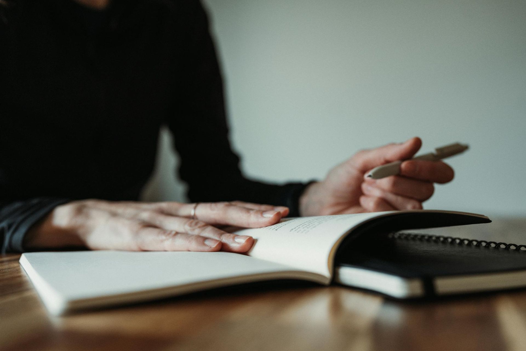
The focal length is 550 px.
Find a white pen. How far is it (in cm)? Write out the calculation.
Location: (425, 157)
Edge pixels: (367, 176), (467, 146)
Span in pixels = sqrt((467 - 367)**2 + (176 - 146)**2) = 104 px
Actual span ~ 8.5 cm
Distance = focal length * actual span / span in pixels = 550 * 8.5 / 104 = 45.0 cm
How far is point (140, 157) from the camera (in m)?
0.636
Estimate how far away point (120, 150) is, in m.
0.609
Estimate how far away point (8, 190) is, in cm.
53.2
